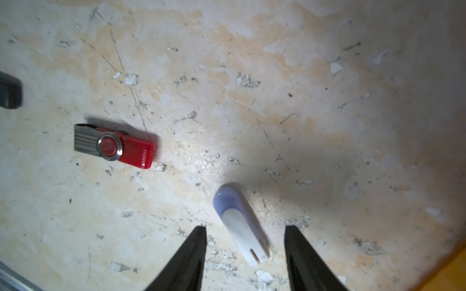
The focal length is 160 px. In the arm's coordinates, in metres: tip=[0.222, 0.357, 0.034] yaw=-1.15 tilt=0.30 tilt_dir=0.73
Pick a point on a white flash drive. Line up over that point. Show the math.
White flash drive: at (240, 221)
Spot straight below the gripper: (242, 216)
Offset right in the image ≈ -0.002 m
Offset up in the image ≈ -0.002 m
Image right, in the arm's axes = (cos(yaw), sin(yaw)) = (cos(-1.15), sin(-1.15)) = (0.408, -0.913)
Image up, in the arm's axes = (-sin(yaw), cos(yaw)) = (0.913, 0.408)
Move = offset right × image right + offset up × image up = -0.002 × (0.408, -0.913) + (-0.002) × (0.913, 0.408) = (-0.003, 0.001) m
Goal = tip + move = (0.222, 0.357) + (-0.003, 0.001) = (0.219, 0.358) m
Length of the move = √((-0.003)² + 0.001²) = 0.003 m
Lined up already (within 0.02 m)? 0.003 < 0.02, so yes
